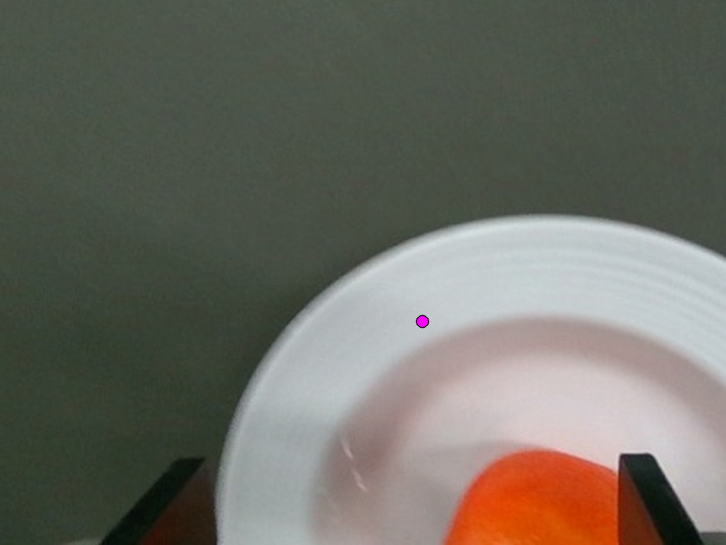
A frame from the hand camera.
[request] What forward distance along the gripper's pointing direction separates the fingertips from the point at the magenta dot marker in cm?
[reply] Looking down the gripper's axis, the fingertips are behind the point at the magenta dot marker by 5.1 cm.
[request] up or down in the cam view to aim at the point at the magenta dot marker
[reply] To be aimed dead at the point at the magenta dot marker, I should move in my camera view up.
